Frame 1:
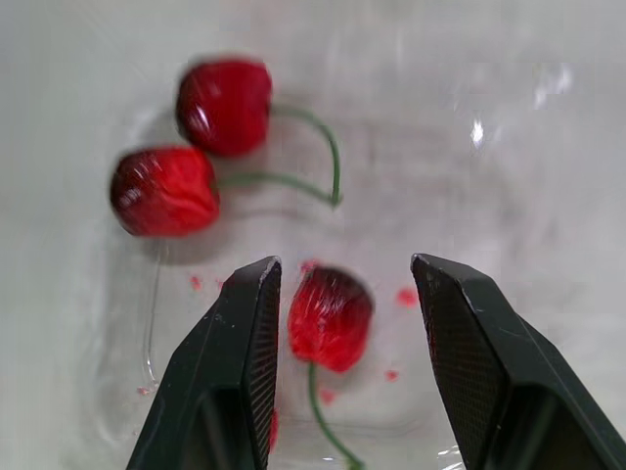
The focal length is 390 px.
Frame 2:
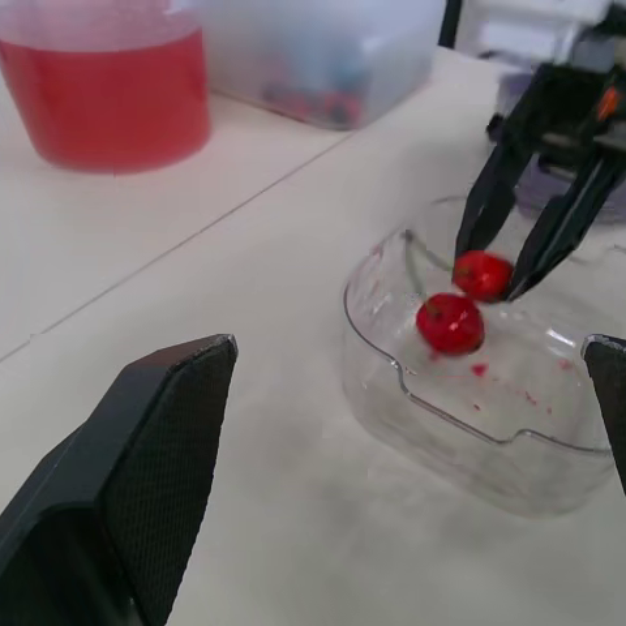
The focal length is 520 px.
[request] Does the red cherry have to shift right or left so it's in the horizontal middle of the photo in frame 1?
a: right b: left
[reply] a
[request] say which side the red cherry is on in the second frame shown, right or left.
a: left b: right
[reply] b
